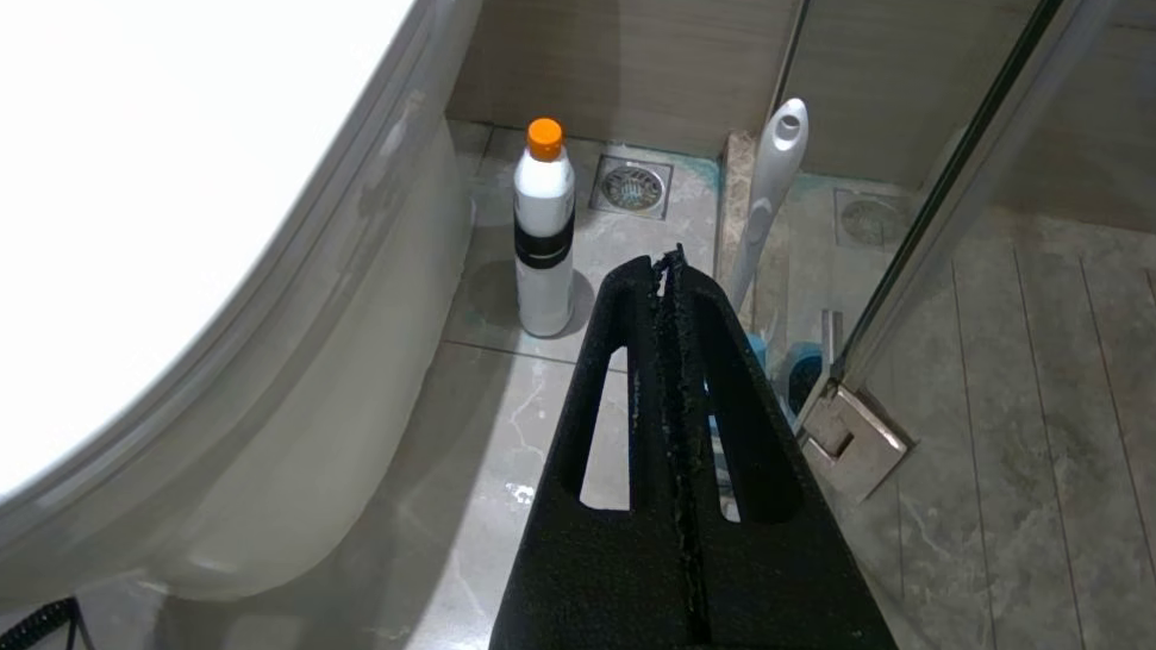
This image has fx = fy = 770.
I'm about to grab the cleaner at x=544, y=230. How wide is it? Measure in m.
0.059 m
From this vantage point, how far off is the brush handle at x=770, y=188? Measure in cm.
49.3 cm
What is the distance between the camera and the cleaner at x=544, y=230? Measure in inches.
29.2 in
